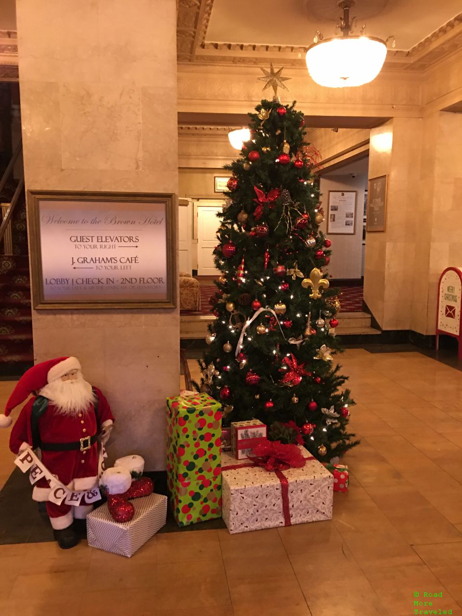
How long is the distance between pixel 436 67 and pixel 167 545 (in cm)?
618

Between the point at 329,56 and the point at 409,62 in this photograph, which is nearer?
the point at 329,56

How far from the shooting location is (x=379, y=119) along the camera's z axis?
21.2 feet

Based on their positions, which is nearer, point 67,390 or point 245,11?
point 67,390

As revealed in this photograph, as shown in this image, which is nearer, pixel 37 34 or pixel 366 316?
pixel 37 34

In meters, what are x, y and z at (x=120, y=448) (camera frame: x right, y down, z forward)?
(-0.62, 0.79, 2.77)

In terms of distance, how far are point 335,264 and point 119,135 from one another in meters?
9.63

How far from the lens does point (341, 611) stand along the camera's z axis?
1945 millimetres

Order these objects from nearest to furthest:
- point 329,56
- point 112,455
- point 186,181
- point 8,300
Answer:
point 112,455 → point 329,56 → point 8,300 → point 186,181

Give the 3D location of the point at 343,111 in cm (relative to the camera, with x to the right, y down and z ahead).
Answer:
(144, -250, 624)

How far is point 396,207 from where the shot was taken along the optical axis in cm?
664

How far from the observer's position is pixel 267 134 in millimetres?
3043

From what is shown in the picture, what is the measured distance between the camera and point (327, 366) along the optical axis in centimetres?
308

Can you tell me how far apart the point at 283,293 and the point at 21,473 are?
198cm

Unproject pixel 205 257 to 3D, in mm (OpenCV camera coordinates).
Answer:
(-645, -1284, 12516)

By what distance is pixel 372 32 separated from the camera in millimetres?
5281

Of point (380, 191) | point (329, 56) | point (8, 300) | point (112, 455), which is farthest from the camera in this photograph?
point (380, 191)

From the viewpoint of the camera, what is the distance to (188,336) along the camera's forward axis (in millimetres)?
6520

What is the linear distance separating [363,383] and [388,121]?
12.0ft

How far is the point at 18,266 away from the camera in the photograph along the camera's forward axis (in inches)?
239

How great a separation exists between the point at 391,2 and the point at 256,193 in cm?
295

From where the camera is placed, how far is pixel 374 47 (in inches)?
160

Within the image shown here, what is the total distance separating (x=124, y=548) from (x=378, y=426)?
2.30 m
